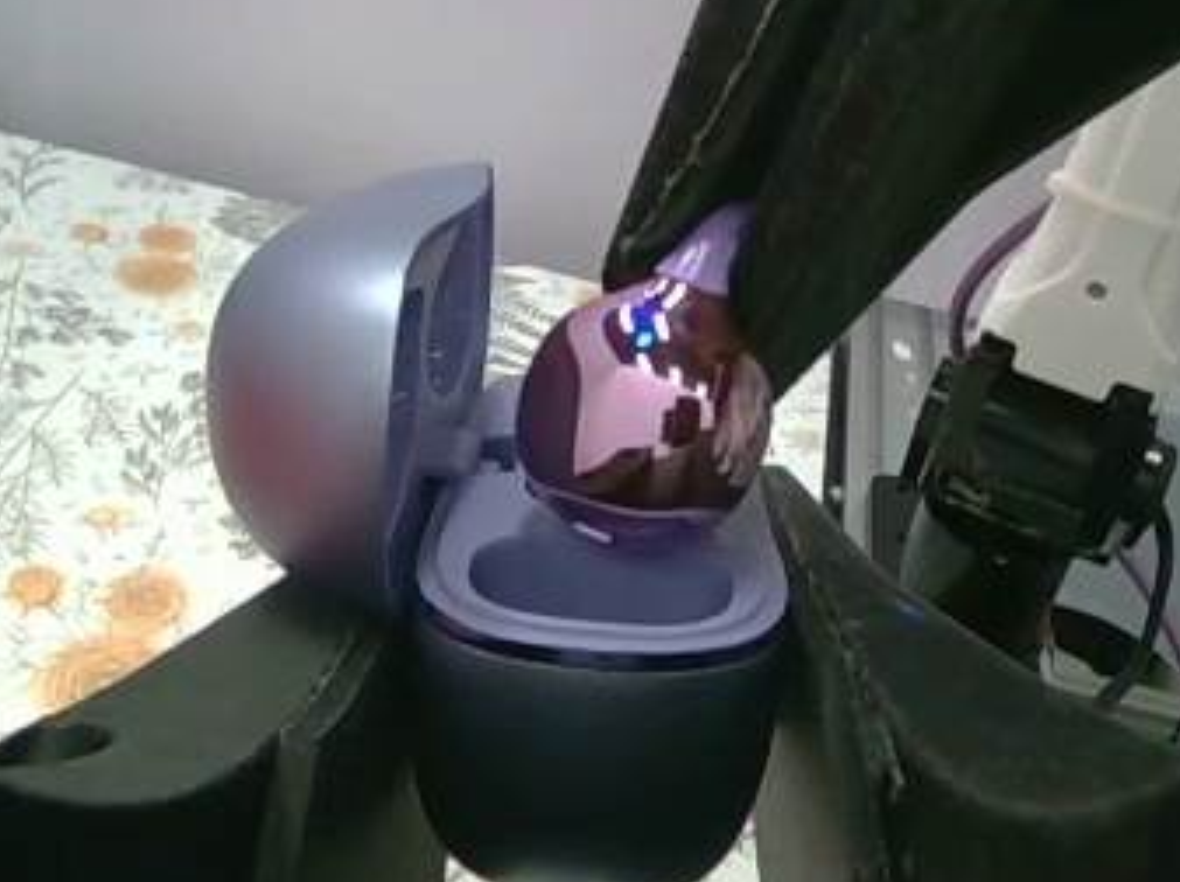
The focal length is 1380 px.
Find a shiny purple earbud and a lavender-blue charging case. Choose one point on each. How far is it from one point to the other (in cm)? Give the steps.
Shiny purple earbud: at (639, 393), depth ≈ 9.7 cm
Lavender-blue charging case: at (593, 684), depth ≈ 8.8 cm
Difference in the image plane ≈ 1.8 cm
Depth difference = 9.7 - 8.8 = 0.9 cm
Distance = sqrt(difference in the image plane^2 + depth difference^2) = sqrt(1.8^2 + 0.9^2) = 2.0 cm
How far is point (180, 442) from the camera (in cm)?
57.6
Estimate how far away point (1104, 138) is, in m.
0.43
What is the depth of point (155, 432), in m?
0.58
